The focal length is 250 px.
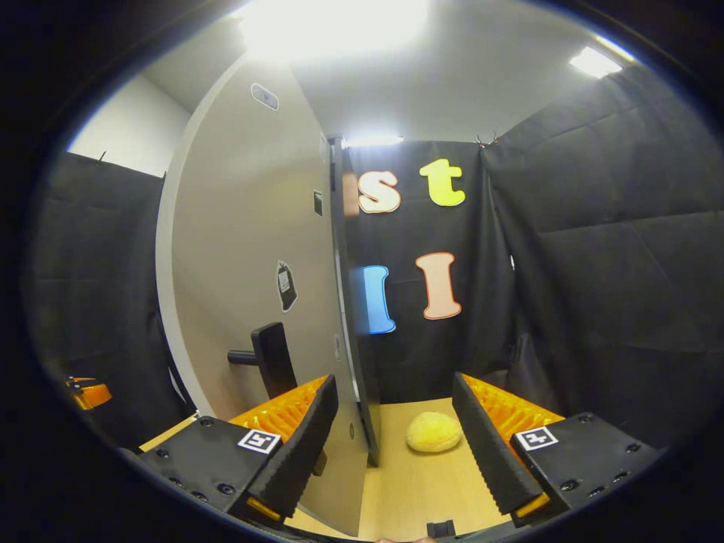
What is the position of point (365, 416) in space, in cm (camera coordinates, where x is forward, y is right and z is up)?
(41.5, -0.4, -33.7)

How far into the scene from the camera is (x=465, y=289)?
38.05 inches

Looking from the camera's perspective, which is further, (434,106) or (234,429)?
(434,106)

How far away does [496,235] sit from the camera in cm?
91.8

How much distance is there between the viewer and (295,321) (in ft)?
0.84

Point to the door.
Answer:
(248,249)

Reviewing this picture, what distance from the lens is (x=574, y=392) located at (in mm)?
455

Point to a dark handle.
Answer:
[271,361]

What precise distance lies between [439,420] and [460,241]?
0.81m

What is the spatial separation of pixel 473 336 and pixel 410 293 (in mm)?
354

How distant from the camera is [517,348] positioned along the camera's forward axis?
79.6cm

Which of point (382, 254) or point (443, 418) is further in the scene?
point (382, 254)

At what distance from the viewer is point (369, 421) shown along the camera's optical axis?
41.3cm

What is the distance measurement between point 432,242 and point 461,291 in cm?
27.0

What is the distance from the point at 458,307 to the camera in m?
0.96

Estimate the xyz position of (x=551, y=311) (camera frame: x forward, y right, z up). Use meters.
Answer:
(0.622, 0.634, -0.154)

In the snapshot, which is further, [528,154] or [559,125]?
[528,154]

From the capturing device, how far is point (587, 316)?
1.503ft

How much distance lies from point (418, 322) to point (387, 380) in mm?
318
